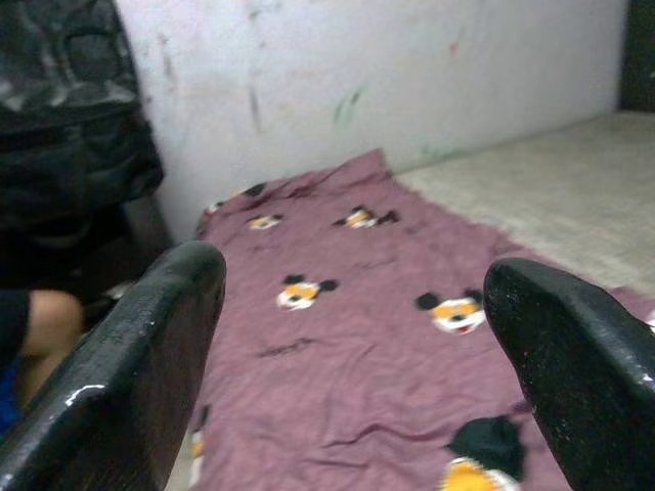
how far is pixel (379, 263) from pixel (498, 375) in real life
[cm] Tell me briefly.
Going straight from pixel (498, 375) to pixel (379, 263) covers 38.8 centimetres.
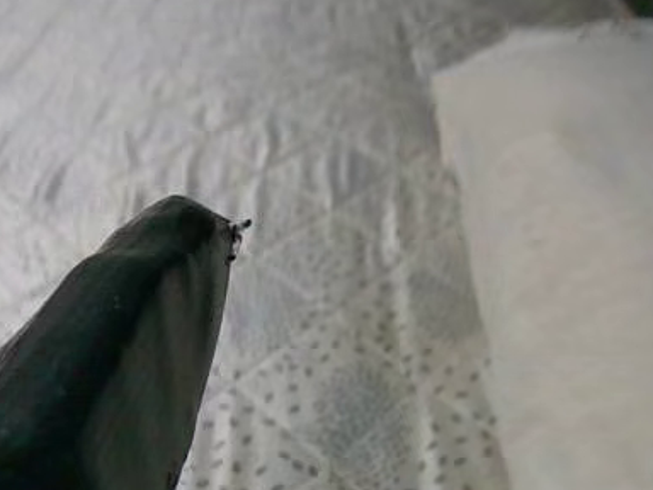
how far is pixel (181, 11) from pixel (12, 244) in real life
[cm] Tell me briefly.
Going straight from pixel (12, 244) to pixel (181, 11) covers 50.1 centimetres.
